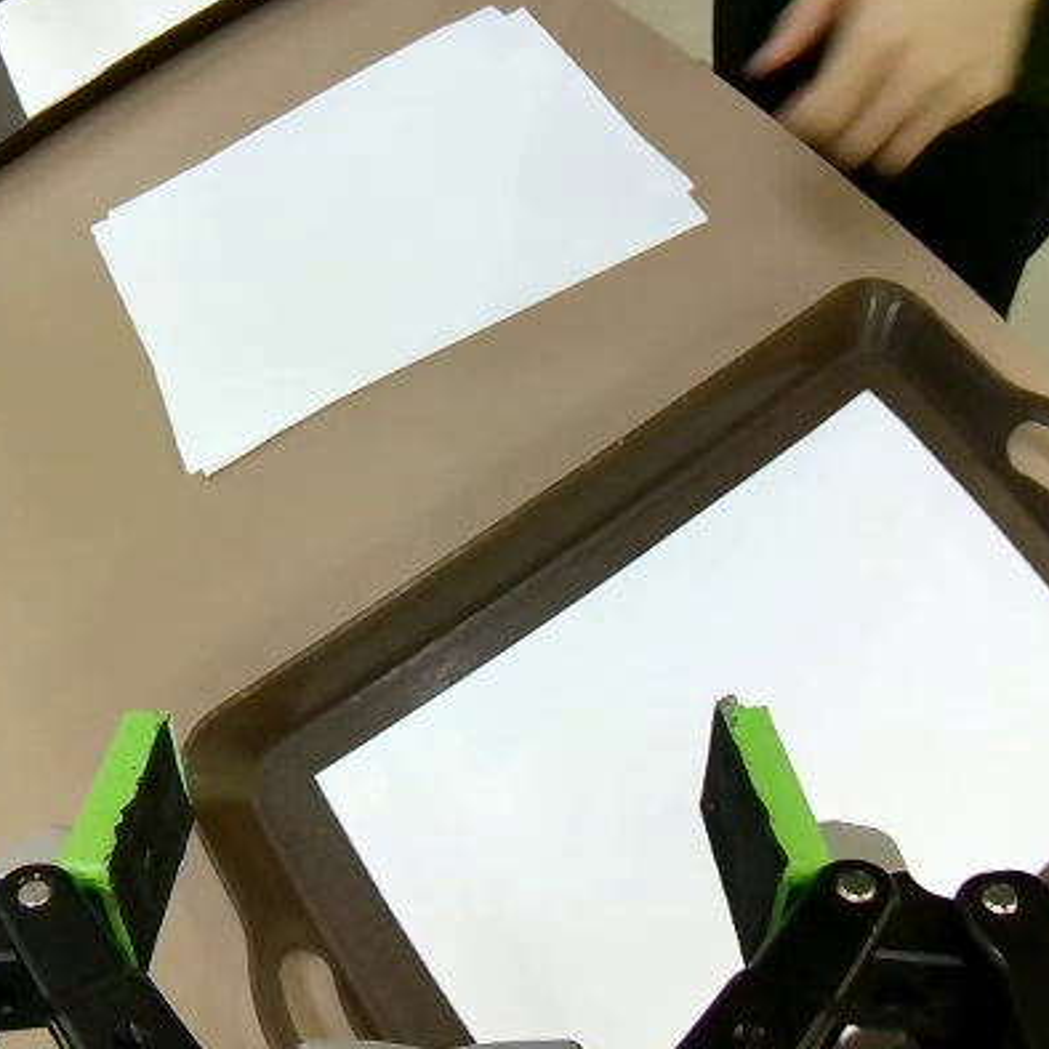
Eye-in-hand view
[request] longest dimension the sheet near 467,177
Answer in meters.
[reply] Roughly 0.296m.
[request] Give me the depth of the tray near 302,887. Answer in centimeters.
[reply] Roughly 35.7cm.
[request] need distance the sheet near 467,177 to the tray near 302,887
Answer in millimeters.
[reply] Roughly 372mm.
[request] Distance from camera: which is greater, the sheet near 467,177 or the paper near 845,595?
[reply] The sheet.
